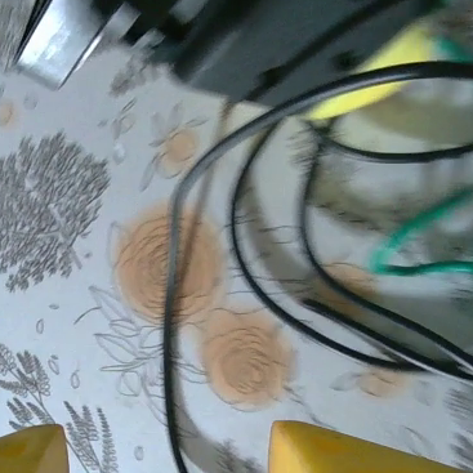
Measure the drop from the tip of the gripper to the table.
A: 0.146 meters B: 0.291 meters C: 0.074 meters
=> C
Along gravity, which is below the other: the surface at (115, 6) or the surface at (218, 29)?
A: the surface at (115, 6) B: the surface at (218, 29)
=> B
